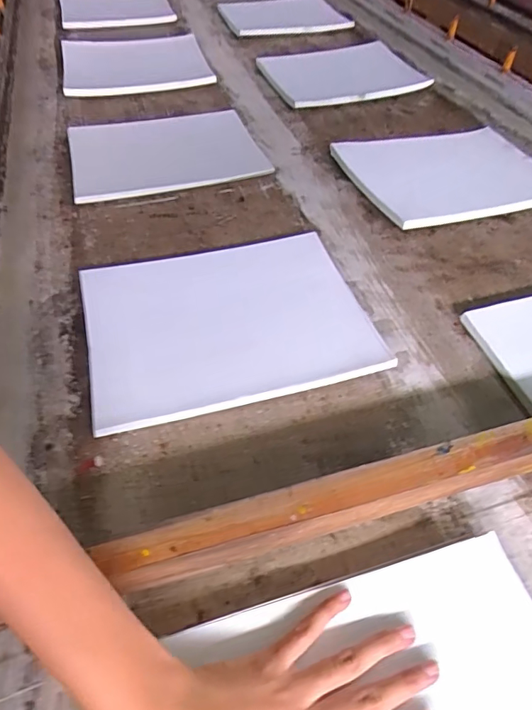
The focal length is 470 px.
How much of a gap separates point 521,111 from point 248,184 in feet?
1.79

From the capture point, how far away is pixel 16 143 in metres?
0.77

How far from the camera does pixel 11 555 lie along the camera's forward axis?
0.22 m

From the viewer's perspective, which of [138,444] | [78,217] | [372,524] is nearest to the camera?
[372,524]

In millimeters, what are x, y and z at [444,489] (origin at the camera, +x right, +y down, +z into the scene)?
(131, 99, 348)

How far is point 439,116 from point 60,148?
0.66 metres

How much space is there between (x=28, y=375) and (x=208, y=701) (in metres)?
0.32

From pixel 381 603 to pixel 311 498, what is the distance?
0.08m

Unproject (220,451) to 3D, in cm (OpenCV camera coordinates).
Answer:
(-3.8, 8.2, 40.3)

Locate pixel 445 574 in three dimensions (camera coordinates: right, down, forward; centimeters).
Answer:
(12.3, 15.0, 32.5)

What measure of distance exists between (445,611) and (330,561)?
0.08 metres

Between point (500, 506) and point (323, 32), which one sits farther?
point (323, 32)

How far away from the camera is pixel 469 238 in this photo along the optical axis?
59.7 centimetres

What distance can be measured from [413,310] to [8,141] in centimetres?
70.2

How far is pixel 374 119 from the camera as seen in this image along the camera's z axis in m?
0.84

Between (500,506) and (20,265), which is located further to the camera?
(20,265)

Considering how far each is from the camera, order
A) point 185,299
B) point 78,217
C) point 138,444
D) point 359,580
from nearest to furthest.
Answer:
1. point 359,580
2. point 138,444
3. point 185,299
4. point 78,217

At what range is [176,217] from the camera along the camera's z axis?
0.62 metres

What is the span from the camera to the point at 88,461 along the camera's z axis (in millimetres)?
391

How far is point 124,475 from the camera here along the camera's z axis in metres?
0.39

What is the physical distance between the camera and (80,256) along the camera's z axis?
0.57 m

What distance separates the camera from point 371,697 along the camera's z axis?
27.1 cm

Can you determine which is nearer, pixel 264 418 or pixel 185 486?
pixel 185 486
